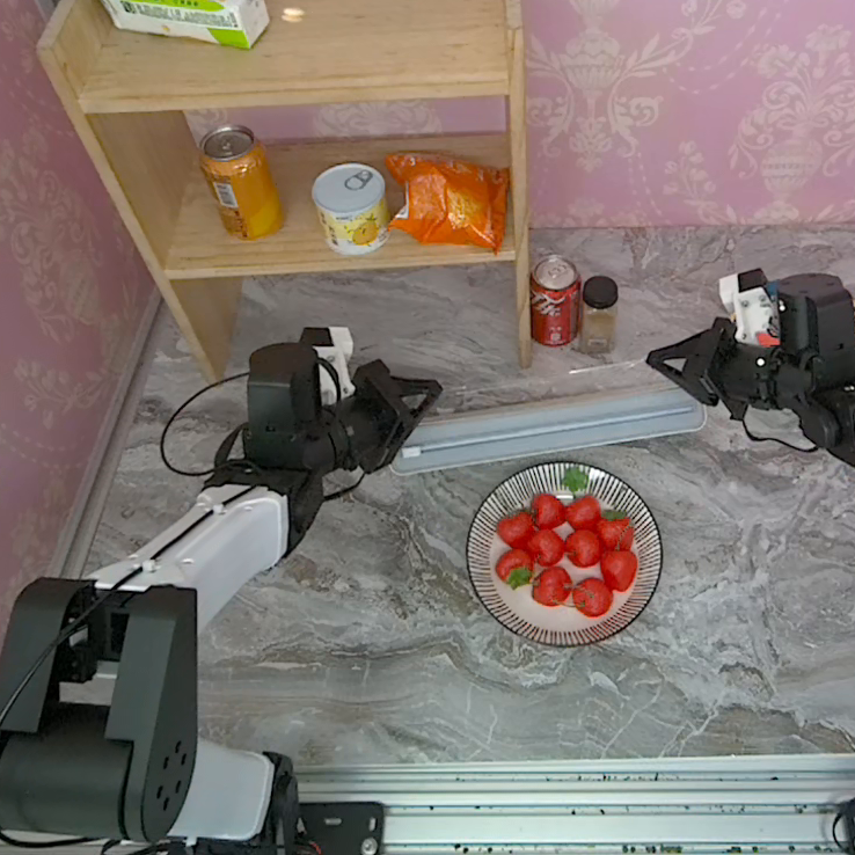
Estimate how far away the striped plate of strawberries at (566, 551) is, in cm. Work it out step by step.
Real size ~ 20.6 cm
Endpoints: (468, 551), (665, 551)
Size in pixels = 665 - 468 = 197 px
Focal length ~ 860 px
Depth = focal length * real size / size in pixels = 860 * 20.6 / 197 = 89.9 cm
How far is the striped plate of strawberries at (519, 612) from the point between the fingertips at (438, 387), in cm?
24.2
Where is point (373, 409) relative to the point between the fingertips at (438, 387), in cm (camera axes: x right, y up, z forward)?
-4.9, -1.3, -9.2
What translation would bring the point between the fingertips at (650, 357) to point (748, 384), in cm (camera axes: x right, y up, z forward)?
7.9, -2.0, -10.3
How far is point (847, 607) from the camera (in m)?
0.89
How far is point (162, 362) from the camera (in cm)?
110.1
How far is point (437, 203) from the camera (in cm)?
90.0
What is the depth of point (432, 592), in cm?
90.2
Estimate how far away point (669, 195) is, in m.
1.21
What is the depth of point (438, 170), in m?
0.90
